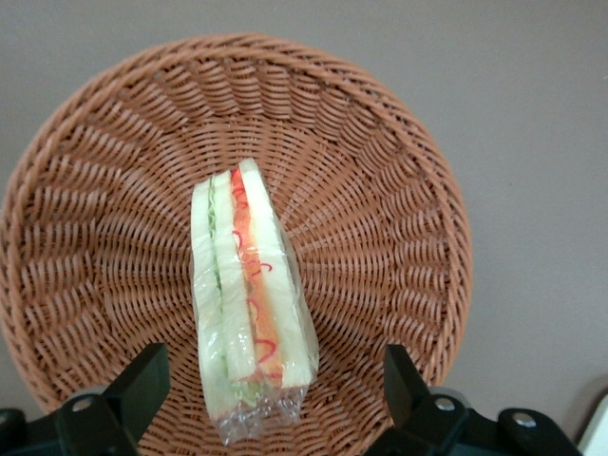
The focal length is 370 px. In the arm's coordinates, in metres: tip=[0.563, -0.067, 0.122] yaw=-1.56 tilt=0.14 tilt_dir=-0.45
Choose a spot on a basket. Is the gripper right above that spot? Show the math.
Basket: pixel (381, 209)
Spot straight below the gripper: (279, 351)
Gap right in the picture: about 0.076 m
Gap up in the picture: about 0.064 m
Picture right, in the arm's axes = (cos(yaw), sin(yaw)) = (cos(-1.56), sin(-1.56)) = (0.011, -1.000)
Picture up, in the arm's axes = (-sin(yaw), cos(yaw)) = (1.000, 0.011)
Move = gap right * picture right + gap up * picture up = 0.076 * (0.011, -1.000) + 0.064 * (1.000, 0.011) = (0.065, -0.075) m
Target = tip + move = (0.563, -0.067) + (0.065, -0.075) = (0.628, -0.142) m
Length of the move = sqrt(0.065^2 + (-0.075)^2) = 0.099 m
Lined up (within 0.02 m)? 0.099 >= 0.02, so no
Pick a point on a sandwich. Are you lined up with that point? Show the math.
Sandwich: pixel (250, 300)
Spot straight below the gripper: (279, 351)
Gap right in the picture: about -0.013 m
Gap up in the picture: about 0.020 m
Picture right, in the arm's axes = (cos(yaw), sin(yaw)) = (cos(-1.56), sin(-1.56)) = (0.011, -1.000)
Picture up, in the arm's axes = (-sin(yaw), cos(yaw)) = (1.000, 0.011)
Move = gap right * picture right + gap up * picture up = -0.013 * (0.011, -1.000) + 0.020 * (1.000, 0.011) = (0.020, 0.013) m
Target = tip + move = (0.563, -0.067) + (0.020, 0.013) = (0.583, -0.054) m
Length of the move = sqrt(0.020^2 + 0.013^2) = 0.024 m
Lined up (within 0.02 m)? 0.024 >= 0.02, so no
